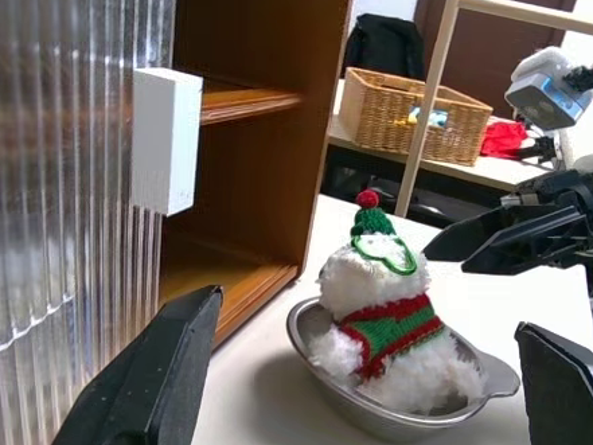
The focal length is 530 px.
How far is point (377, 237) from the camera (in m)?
0.339
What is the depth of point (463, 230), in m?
0.384
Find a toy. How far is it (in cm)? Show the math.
Position in the image: (387, 346)
Edges: (310, 349), (425, 292)
Apparent size = √((425 - 310)² + (349 - 292)²) = 128 px
Actual size ≈ 8.0 cm
Distance from the camera = focal length × actual size / apparent size = 530 × 8.0 / 128 = 33.1 cm
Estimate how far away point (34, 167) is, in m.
0.164
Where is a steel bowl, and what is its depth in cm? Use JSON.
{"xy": [309, 321], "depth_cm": 36.1}
